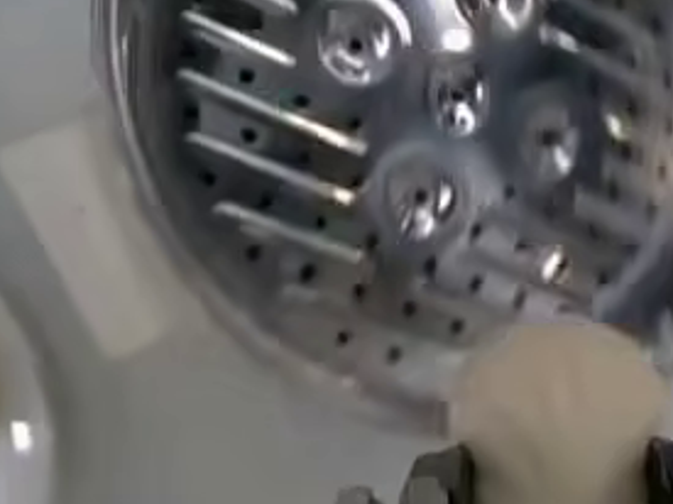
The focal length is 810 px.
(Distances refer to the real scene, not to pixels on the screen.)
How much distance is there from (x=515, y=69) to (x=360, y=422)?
25.7 cm

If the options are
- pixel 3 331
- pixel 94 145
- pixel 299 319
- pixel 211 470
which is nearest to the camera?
pixel 94 145

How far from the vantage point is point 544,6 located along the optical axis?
396mm

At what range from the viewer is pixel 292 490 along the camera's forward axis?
20.72 inches

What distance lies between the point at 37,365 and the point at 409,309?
212mm

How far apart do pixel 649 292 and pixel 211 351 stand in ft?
0.878

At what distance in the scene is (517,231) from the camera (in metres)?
0.394

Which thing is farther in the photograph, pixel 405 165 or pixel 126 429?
pixel 126 429

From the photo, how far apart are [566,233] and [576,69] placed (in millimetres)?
84

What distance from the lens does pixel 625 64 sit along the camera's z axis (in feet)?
1.336

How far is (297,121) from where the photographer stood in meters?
0.371

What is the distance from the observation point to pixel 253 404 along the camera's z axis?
52.0 cm

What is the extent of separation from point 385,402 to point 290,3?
0.592 feet

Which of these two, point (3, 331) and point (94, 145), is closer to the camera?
point (94, 145)

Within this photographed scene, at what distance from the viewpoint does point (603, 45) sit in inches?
15.91

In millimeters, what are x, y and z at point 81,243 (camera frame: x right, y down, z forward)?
(-87, -3, 312)

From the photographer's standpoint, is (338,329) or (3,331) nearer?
(338,329)

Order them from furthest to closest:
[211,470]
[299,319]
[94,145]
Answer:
[211,470] → [299,319] → [94,145]

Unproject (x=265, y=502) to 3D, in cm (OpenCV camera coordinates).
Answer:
(-4.2, 15.7, 52.3)

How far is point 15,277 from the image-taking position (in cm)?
48.9

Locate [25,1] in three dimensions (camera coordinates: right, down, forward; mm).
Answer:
(-162, -134, 485)

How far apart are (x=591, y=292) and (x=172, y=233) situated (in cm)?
20.9

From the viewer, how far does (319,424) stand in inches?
20.81
